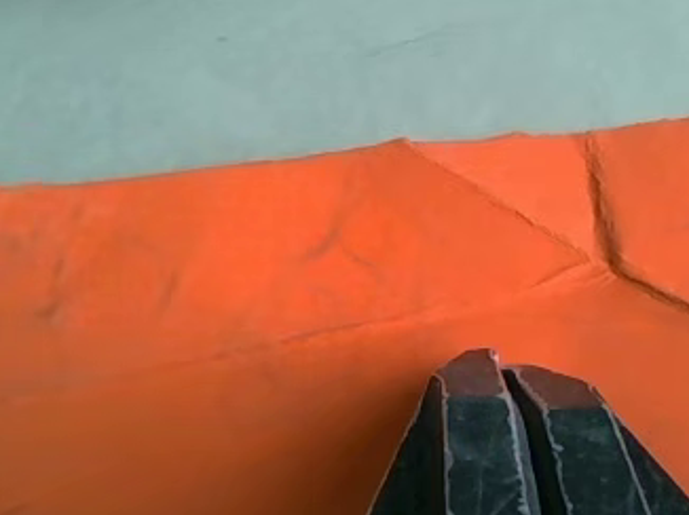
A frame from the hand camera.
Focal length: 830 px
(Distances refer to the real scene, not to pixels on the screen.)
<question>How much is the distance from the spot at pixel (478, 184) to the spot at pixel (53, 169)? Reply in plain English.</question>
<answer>The vector from the spot at pixel (478, 184) to the spot at pixel (53, 169) has a length of 7.0 cm.</answer>
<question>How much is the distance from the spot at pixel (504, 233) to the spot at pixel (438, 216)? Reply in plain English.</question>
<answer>The vector from the spot at pixel (504, 233) to the spot at pixel (438, 216) has a length of 1.0 cm.</answer>
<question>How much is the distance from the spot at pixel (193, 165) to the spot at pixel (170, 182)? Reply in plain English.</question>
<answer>The vector from the spot at pixel (193, 165) to the spot at pixel (170, 182) has a length of 0.5 cm.</answer>
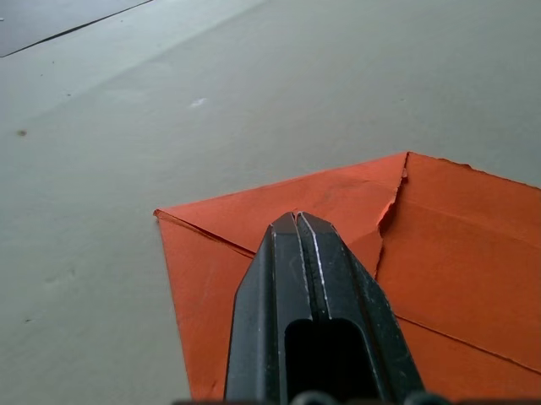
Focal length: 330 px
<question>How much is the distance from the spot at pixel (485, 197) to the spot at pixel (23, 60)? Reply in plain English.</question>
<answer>The vector from the spot at pixel (485, 197) to the spot at pixel (23, 60) has a length of 22.7 cm.</answer>
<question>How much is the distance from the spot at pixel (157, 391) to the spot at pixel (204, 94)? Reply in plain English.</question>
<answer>The vector from the spot at pixel (157, 391) to the spot at pixel (204, 94) has a length of 12.1 cm.</answer>
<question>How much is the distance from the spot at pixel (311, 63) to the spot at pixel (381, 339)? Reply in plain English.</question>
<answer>The vector from the spot at pixel (311, 63) to the spot at pixel (381, 339) has a length of 14.9 cm.</answer>
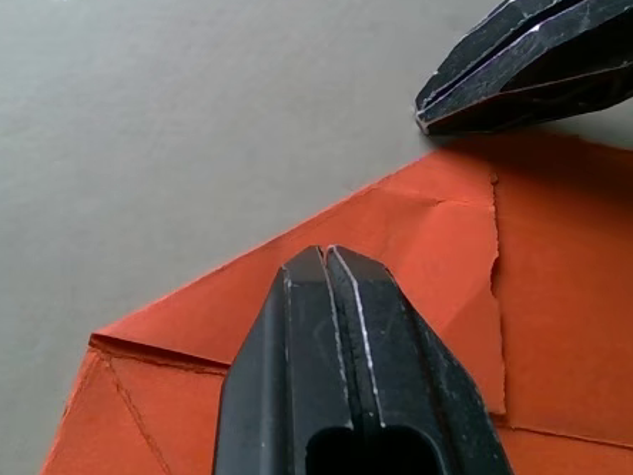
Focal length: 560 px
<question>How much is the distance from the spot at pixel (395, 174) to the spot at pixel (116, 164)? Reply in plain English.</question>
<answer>The vector from the spot at pixel (395, 174) to the spot at pixel (116, 164) has a length of 5.9 cm.</answer>
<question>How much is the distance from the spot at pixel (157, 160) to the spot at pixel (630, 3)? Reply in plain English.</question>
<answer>The vector from the spot at pixel (157, 160) to the spot at pixel (630, 3) has a length of 9.5 cm.</answer>
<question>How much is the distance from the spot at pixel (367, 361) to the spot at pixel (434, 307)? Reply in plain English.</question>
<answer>The vector from the spot at pixel (367, 361) to the spot at pixel (434, 307) has a length of 4.0 cm.</answer>
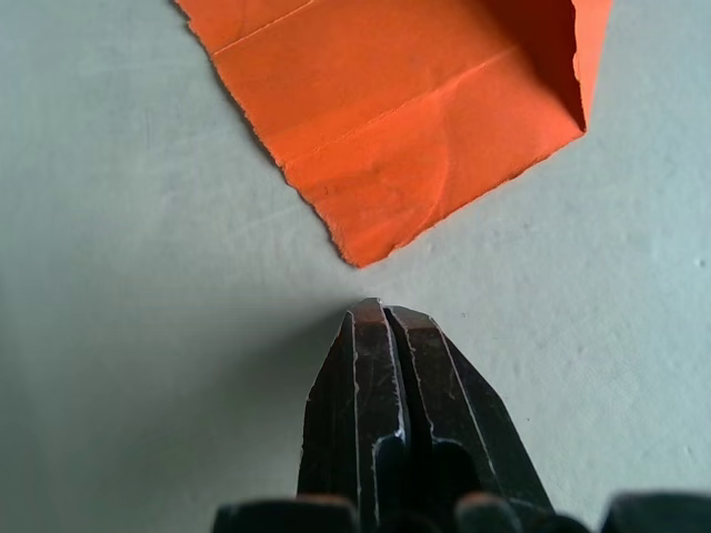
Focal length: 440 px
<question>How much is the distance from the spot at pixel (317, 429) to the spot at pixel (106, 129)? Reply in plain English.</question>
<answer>The vector from the spot at pixel (317, 429) to the spot at pixel (106, 129) has a length of 10.7 cm.</answer>
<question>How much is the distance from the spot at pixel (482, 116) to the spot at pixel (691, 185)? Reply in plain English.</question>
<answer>The vector from the spot at pixel (482, 116) to the spot at pixel (691, 185) has a length of 5.7 cm.</answer>
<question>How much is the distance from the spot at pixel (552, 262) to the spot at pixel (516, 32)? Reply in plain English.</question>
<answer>The vector from the spot at pixel (552, 262) to the spot at pixel (516, 32) has a length of 6.3 cm.</answer>
